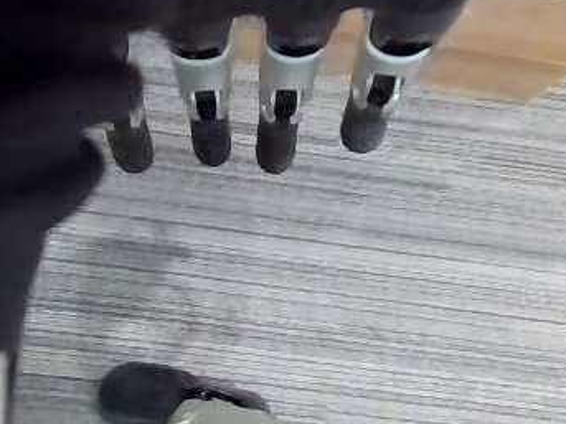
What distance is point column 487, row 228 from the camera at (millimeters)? Its depth is about 685 millimeters.
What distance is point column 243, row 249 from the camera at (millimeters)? Its depth is about 625 millimeters.
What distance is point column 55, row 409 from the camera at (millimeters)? Its depth is about 538 millimeters.
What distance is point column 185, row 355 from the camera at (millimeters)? Its depth is about 579 millimeters.
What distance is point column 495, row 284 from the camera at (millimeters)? Its depth is about 675 millimeters.
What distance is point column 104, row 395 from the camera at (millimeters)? Its depth is about 541 millimeters.
